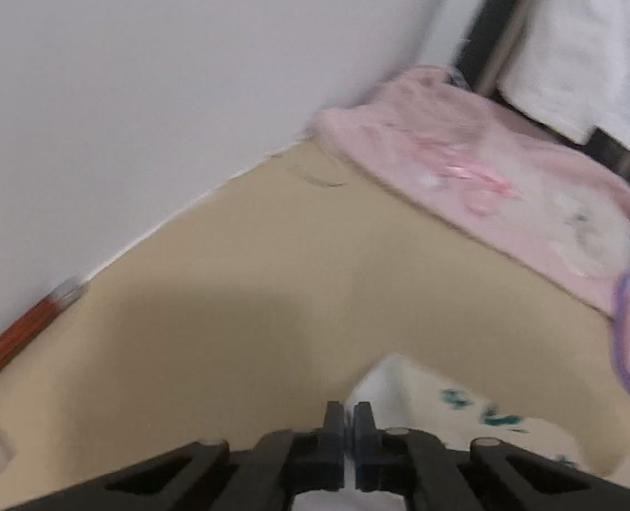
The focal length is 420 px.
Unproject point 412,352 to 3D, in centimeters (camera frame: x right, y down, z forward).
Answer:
(5.6, 5.5, 23.0)

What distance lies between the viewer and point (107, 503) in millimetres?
60

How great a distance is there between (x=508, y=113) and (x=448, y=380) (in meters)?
0.48

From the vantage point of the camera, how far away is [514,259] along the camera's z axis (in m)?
0.34

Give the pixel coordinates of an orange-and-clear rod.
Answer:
[7, 345]

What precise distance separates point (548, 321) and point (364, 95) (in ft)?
1.14

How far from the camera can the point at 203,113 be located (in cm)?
23.4

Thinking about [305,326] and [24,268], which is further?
[305,326]

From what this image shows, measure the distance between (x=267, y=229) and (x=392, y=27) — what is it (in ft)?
1.09

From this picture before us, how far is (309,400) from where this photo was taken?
0.19 meters

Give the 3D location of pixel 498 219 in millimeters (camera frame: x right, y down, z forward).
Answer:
(171, -37, 364)

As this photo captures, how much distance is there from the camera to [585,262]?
0.35 m

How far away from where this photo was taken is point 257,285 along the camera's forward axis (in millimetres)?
239

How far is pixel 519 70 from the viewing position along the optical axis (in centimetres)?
48.1

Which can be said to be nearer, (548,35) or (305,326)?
(305,326)

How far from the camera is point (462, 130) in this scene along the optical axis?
0.46 meters

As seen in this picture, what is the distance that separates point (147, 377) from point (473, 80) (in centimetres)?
65.0

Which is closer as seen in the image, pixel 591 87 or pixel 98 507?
pixel 98 507
